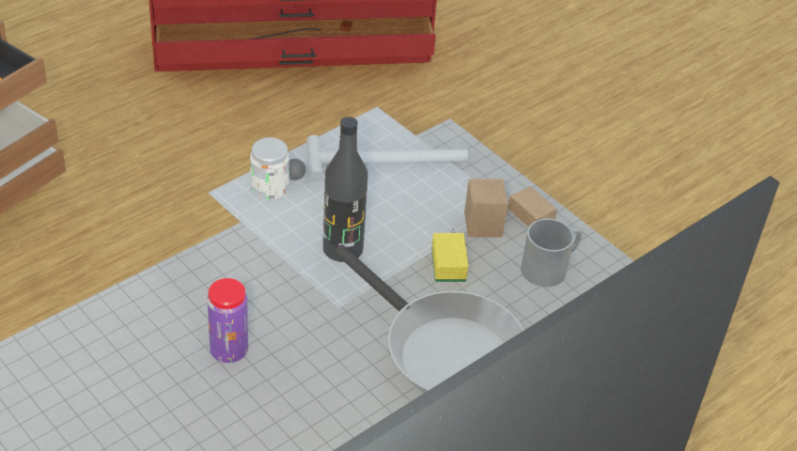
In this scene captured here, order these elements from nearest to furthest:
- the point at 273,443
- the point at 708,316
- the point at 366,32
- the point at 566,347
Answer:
the point at 566,347, the point at 273,443, the point at 708,316, the point at 366,32

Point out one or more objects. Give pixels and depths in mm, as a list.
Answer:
- jar (270,168): 2456 mm
- hammer (379,156): 2596 mm

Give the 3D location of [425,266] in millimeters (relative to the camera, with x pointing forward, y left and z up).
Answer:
(2414, -49, -75)

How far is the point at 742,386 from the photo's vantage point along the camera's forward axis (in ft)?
10.789

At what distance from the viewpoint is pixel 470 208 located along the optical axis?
8.019 feet

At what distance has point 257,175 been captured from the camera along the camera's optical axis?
97.42 inches

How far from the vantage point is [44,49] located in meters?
4.113

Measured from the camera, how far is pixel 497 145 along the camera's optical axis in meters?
3.914

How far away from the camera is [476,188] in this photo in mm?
2447

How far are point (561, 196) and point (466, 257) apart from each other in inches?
56.51

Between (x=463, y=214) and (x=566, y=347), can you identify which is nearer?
(x=566, y=347)

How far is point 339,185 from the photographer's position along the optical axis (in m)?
2.279

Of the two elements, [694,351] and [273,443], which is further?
[694,351]

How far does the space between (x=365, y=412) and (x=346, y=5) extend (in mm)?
2071

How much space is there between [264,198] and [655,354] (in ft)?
2.641

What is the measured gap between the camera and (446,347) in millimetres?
2269

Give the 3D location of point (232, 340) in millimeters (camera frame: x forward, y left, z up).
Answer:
(2173, 276, -191)

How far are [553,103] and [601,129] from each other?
181 millimetres
